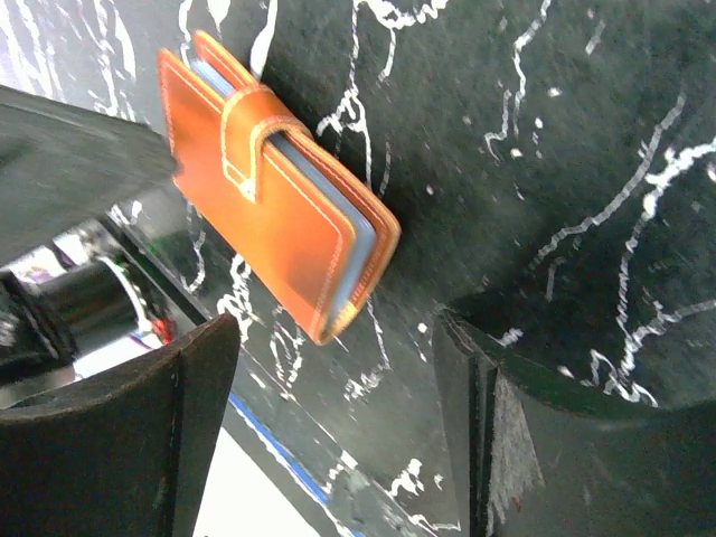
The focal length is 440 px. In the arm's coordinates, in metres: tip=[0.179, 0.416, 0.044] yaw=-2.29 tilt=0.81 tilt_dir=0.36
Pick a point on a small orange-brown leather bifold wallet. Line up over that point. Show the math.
Small orange-brown leather bifold wallet: at (314, 234)
Spot straight below the gripper: (355, 309)
Offset right in the image ≈ -0.007 m
Offset up in the image ≈ 0.031 m
Image right, in the arm's axes = (cos(yaw), sin(yaw)) = (cos(-2.29), sin(-2.29)) = (-0.659, -0.752)
Image up, in the arm's axes = (-sin(yaw), cos(yaw)) = (0.752, -0.659)
Move = offset right * image right + offset up * image up = -0.007 * (-0.659, -0.752) + 0.031 * (0.752, -0.659) = (0.028, -0.015) m
New position = tip + move = (0.179, 0.416) + (0.028, -0.015) = (0.207, 0.401) m
Length of the move = sqrt(0.028^2 + (-0.015)^2) = 0.032 m
Lined up already (within 0.02 m)? 0.032 >= 0.02, so no
